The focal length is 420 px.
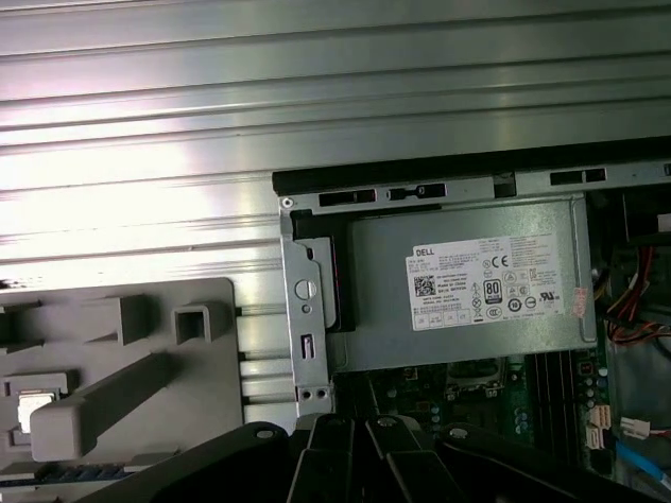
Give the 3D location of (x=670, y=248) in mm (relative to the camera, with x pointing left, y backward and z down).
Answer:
(-243, -303, -2)

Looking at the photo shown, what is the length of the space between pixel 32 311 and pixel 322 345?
0.312 metres

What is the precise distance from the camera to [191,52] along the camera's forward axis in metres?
0.372

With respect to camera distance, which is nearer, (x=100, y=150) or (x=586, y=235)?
(x=586, y=235)

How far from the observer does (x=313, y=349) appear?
197mm

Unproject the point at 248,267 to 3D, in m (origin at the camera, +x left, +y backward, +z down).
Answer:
(0.076, -0.370, 0.015)

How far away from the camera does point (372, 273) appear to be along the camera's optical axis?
0.695 feet

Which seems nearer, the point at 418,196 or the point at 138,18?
the point at 418,196

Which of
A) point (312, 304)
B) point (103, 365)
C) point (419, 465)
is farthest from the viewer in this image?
point (103, 365)

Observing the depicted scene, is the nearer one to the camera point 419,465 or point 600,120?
point 419,465

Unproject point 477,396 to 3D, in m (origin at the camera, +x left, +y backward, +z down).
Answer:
(-0.119, -0.350, 0.122)

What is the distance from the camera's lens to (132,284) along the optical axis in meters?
0.368

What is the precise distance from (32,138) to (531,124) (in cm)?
44.3

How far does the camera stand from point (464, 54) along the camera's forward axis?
1.209ft

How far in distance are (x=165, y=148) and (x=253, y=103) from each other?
8.8cm

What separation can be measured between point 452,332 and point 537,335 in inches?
1.71

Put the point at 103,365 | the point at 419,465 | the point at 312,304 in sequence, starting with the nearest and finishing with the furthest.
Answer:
the point at 419,465 → the point at 312,304 → the point at 103,365

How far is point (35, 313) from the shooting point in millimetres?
366

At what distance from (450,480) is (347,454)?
2.3 centimetres

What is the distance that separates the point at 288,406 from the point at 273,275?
0.117m

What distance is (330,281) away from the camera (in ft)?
0.653

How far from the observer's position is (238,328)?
37.0 cm

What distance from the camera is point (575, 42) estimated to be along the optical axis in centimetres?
36.7
